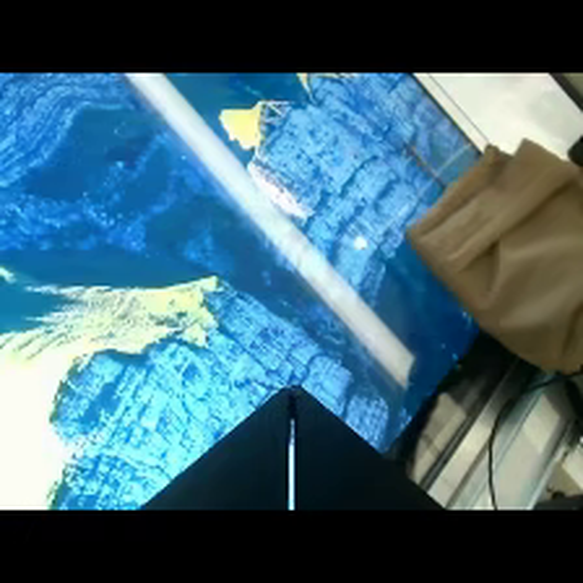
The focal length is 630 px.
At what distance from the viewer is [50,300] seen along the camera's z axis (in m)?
0.594

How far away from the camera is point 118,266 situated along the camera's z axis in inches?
25.25

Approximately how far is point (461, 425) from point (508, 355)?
141 millimetres

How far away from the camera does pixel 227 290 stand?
2.243 feet

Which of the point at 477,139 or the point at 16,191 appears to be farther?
the point at 477,139

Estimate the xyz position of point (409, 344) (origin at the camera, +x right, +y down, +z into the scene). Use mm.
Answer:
(169, 52, 764)

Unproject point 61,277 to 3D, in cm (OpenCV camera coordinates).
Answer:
(-20.5, -2.4, 60.8)

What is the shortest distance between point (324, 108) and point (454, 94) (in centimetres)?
27.5

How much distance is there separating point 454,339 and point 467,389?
6.5cm

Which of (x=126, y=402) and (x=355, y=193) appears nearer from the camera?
(x=126, y=402)

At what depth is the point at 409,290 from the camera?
2.624 feet

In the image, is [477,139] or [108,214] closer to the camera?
[108,214]

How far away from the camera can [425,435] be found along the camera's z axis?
28.27 inches

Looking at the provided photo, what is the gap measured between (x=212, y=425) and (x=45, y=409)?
15.6 cm

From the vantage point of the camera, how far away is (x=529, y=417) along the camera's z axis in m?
0.792

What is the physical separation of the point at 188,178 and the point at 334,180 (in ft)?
0.676

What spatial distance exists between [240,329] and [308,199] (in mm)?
215

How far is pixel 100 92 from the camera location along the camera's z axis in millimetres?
719

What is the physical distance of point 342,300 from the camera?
2.453 feet

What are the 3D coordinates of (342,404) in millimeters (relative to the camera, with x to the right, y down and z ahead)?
(77, 113, 686)

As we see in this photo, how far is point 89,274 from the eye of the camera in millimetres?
621
